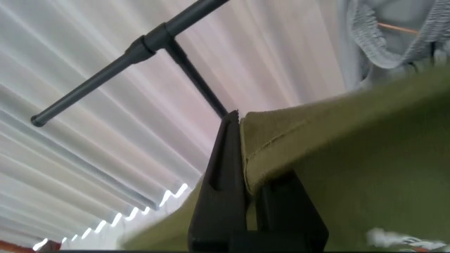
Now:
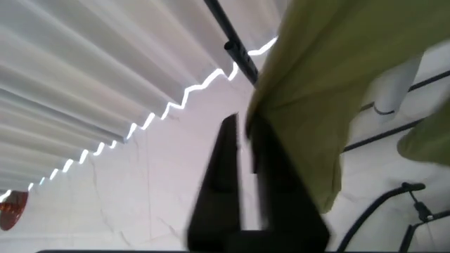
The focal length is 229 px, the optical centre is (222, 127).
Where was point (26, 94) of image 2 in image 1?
[87, 162]
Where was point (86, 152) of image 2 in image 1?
[119, 215]
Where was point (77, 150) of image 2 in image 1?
[112, 212]
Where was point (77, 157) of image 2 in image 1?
[111, 219]
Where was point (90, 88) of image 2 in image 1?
[136, 161]
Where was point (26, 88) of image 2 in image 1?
[88, 157]
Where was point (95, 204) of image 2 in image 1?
out of view
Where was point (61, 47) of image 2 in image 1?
[122, 129]
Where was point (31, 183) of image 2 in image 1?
[65, 238]
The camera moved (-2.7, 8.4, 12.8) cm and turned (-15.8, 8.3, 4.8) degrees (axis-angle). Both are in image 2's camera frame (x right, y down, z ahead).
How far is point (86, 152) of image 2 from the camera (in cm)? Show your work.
In image 1: (119, 215)
Lens distortion: small
Without the rotation = (119, 215) rotated by (15.8, -8.3, -4.8) degrees = (91, 161)
Parallax in y = 161 - 152 = 9 px, too small to triangulate
Estimated depth ≈ 162.8 cm
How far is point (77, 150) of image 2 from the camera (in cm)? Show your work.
In image 1: (112, 212)
Lens distortion: small
Without the rotation = (112, 212) rotated by (15.8, -8.3, -4.8) degrees = (82, 159)
Parallax in y = 159 - 150 = 9 px, too small to triangulate
Estimated depth ≈ 158.2 cm
